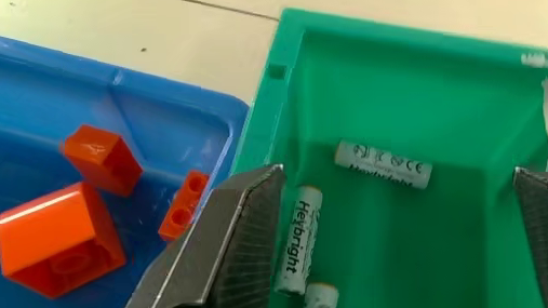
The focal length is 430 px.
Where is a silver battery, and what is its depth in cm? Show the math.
Position in the image: (294, 268)
Edges: (289, 292), (313, 187)
Apparent size = sqrt((313 - 289)^2 + (292 - 187)^2) = 108 px
True size: about 4.9 cm
Distance from the camera = focal length * true size / apparent size = 430 * 4.9 / 108 = 19.5 cm
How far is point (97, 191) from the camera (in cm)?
19.2
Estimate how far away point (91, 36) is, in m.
0.24
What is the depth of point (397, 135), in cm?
21.6
